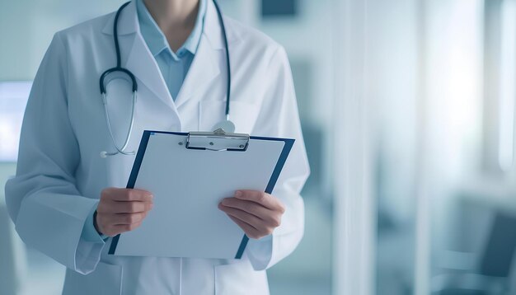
real length of the metal clip on clipboard located at x=218, y=141 ... 0.1 meters
d(the clipboard located at x=197, y=190, the metal clip on clipboard located at x=218, y=141) ... 0.1 meters
